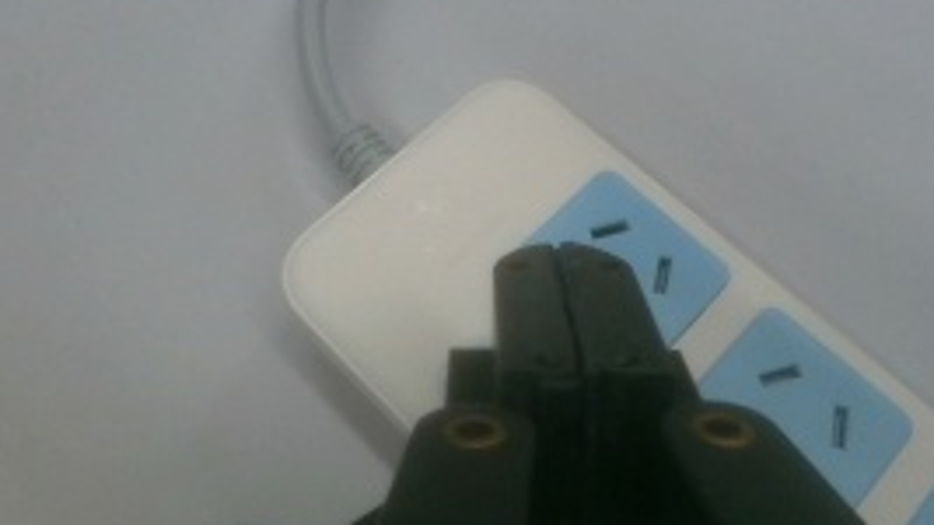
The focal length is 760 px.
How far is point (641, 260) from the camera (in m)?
0.150
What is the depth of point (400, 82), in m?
0.200
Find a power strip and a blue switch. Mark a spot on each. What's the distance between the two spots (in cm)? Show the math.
Power strip: at (508, 176), depth ≈ 15.8 cm
Blue switch: at (781, 376), depth ≈ 14.2 cm
Difference in the image plane ≈ 6.4 cm
Depth difference = 15.8 − 14.2 = 1.6 cm
Straight-line distance = √(difference in the image plane² + depth difference²) = √(6.4² + 1.6²) = 6.6 cm
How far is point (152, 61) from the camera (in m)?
0.201
